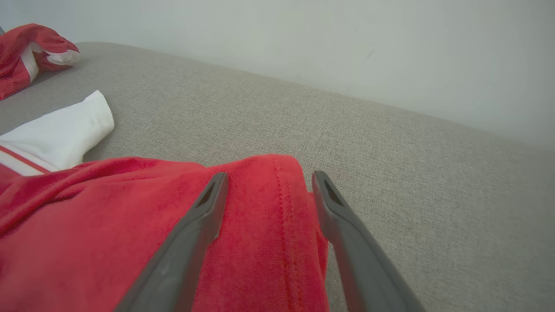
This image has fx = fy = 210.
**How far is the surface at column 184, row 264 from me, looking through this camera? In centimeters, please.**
around 6.6 cm

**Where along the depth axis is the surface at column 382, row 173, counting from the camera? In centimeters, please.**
around 17.8 cm

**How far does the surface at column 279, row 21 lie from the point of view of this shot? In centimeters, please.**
around 36.5 cm

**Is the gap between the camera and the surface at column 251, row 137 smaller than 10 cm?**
no

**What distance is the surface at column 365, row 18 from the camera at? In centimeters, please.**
around 31.4 cm

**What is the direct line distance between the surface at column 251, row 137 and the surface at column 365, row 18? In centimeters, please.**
around 27.5 cm

